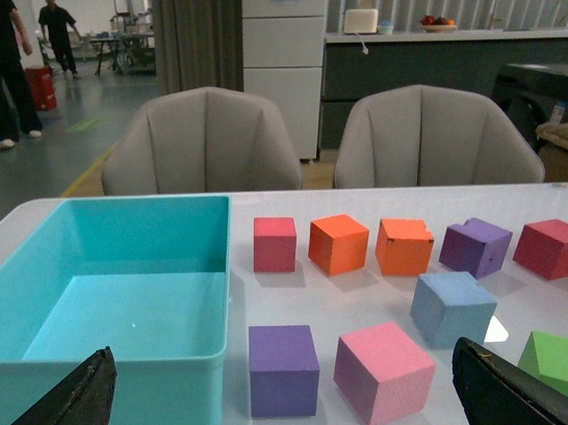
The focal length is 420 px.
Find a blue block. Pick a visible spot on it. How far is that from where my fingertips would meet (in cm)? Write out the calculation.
Where the fingertips would meet: at (271, 342), depth: about 10.2 cm
Blue block: at (454, 307), depth: about 41.9 cm
Ahead = object depth - fingertip depth = 41.9 - 10.2 = 31.7 cm
Right of the fingertips: about 21.4 cm
Down from the fingertips: about 3.1 cm
Distance = sqrt(ahead^2 + right^2 + down^2) = sqrt(31.7^2 + 21.4^2 + 3.1^2) = 38.4 cm
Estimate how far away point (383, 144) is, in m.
1.031
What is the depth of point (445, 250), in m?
0.585
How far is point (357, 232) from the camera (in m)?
0.562
